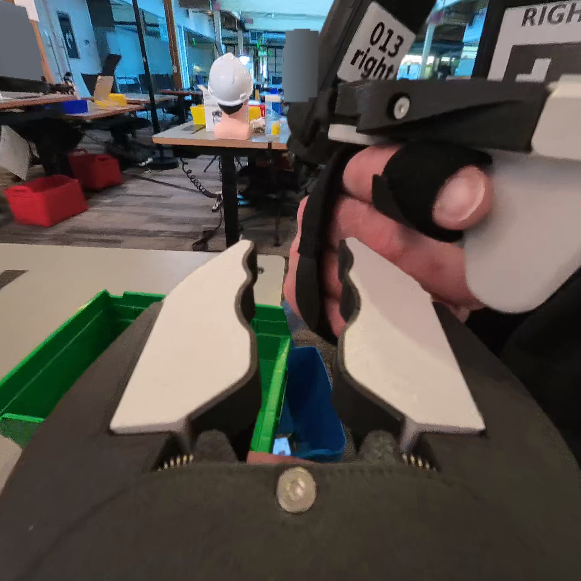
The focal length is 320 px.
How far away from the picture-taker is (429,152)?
9.2cm

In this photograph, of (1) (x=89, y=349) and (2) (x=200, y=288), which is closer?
(2) (x=200, y=288)

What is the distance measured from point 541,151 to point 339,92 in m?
0.077

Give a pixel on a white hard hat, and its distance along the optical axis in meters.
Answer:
(230,79), 1.454 meters

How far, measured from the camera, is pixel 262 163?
220.1 centimetres

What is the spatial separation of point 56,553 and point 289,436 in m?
1.043

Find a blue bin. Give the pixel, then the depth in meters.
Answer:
(309,403), 1.093 meters

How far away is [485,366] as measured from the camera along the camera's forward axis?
7.4 cm

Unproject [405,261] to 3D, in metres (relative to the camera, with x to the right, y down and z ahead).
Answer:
(0.045, -0.012, 0.123)

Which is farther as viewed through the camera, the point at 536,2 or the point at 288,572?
the point at 536,2

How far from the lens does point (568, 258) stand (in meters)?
0.076

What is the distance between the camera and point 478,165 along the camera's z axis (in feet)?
0.289

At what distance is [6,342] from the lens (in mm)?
543

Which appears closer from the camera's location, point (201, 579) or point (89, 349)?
point (201, 579)

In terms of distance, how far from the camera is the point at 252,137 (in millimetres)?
1762

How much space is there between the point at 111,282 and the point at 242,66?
1.330m

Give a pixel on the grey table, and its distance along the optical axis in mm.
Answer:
[41, 283], 683 mm

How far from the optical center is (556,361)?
0.881 ft

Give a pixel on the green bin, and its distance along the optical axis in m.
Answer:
(54, 370), 0.417 m

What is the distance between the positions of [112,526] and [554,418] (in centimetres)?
31.3

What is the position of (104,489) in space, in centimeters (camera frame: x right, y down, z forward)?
(-3.0, 3.2, 5.6)
